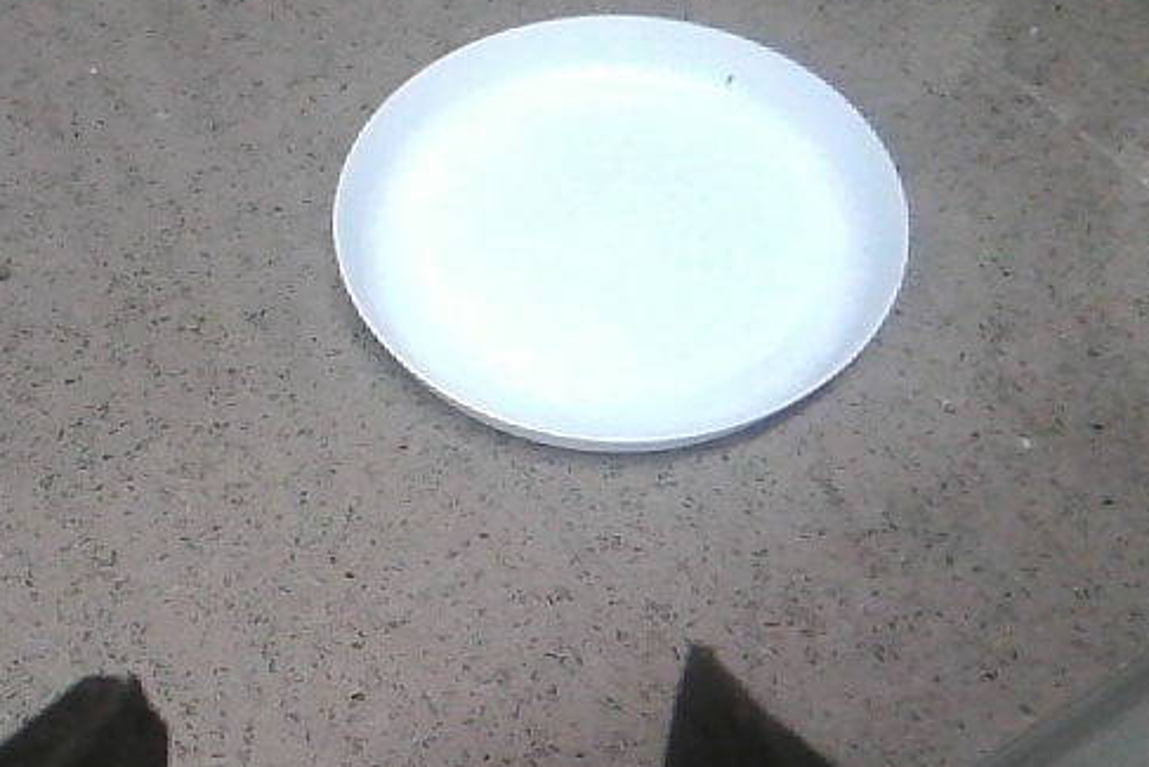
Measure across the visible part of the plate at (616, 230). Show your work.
Real size ≈ 18.2 cm
Opposite edges: (333, 233), (907, 233)
Apparent size = 907 - 333 = 574 px
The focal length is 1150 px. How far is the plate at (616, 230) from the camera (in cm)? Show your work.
Depth = focal length · real size / apparent size = 1150 · 18.2 / 574 = 36.5 cm
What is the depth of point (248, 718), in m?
0.318
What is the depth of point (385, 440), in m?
0.361
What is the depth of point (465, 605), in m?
0.331
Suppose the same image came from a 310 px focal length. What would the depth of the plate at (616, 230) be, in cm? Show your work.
Depth = focal length · real size / apparent size = 310 · 18.2 / 574 = 9.8 cm
